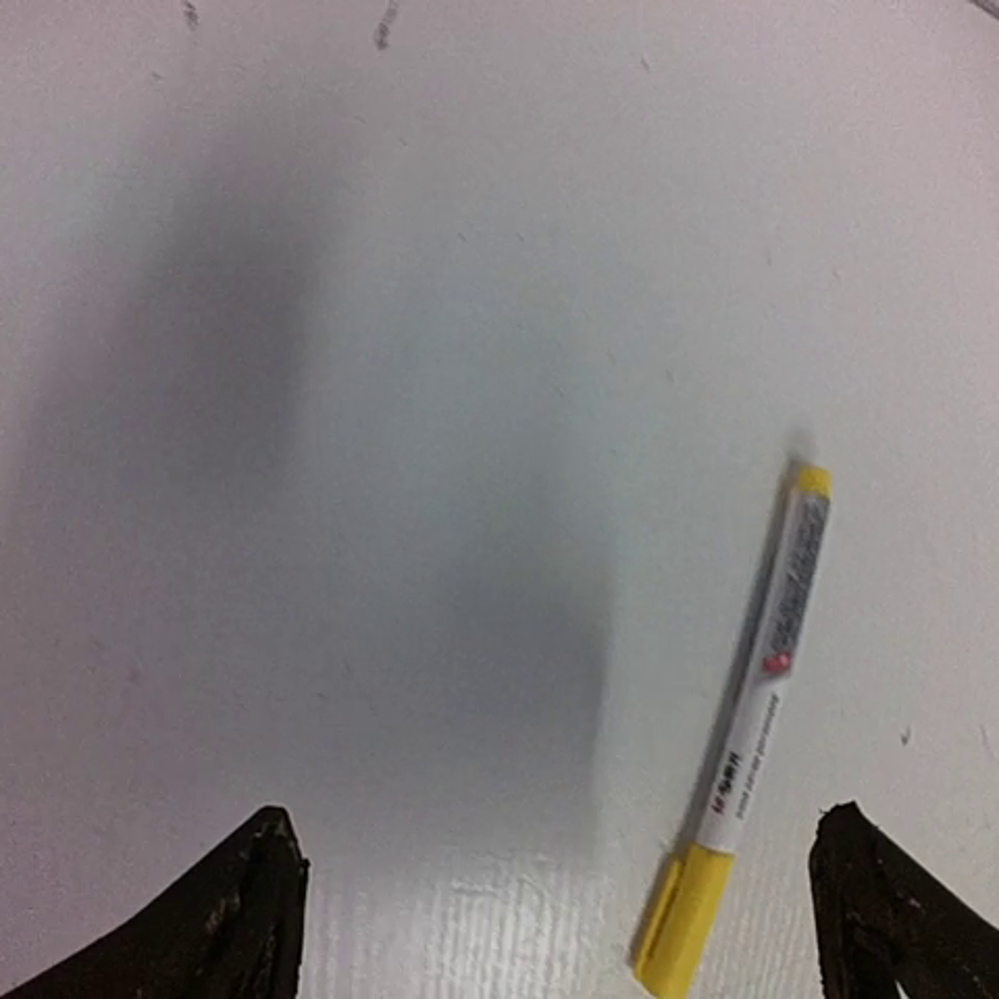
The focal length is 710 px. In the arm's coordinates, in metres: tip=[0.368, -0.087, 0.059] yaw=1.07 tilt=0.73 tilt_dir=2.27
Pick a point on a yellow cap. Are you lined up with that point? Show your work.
Yellow cap: pixel (681, 914)
Where the gripper would land, going straight down: (484, 774)
Offset right in the picture ≈ 0.047 m
Offset up in the picture ≈ -0.038 m
Picture right, in the arm's axes = (cos(yaw), sin(yaw)) = (cos(1.07), sin(1.07)) = (0.480, 0.877)
Picture up, in the arm's axes = (-sin(yaw), cos(yaw)) = (-0.877, 0.480)
Move = offset right · picture right + offset up · picture up = 0.047 · (0.480, 0.877) + (-0.038) · (-0.877, 0.480) = (0.056, 0.023) m
New position = tip + move = (0.368, -0.087) + (0.056, 0.023) = (0.424, -0.064) m
Length of the move = √(0.056² + 0.023²) = 0.061 m
Lined up (within 0.02 m)? 0.061 ≥ 0.02, so no
